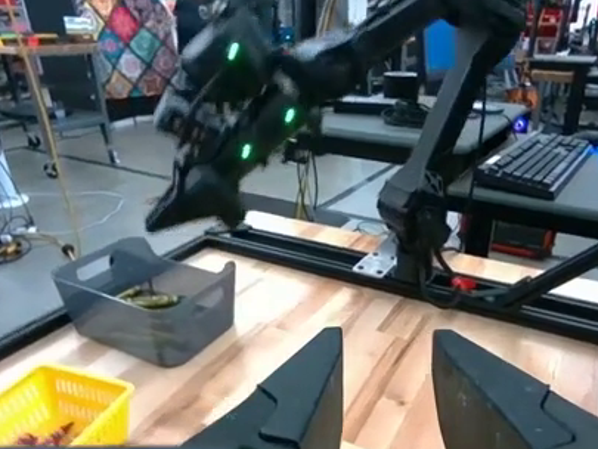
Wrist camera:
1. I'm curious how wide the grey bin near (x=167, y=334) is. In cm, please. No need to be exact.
approximately 22 cm
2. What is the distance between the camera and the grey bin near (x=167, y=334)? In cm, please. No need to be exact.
approximately 52 cm
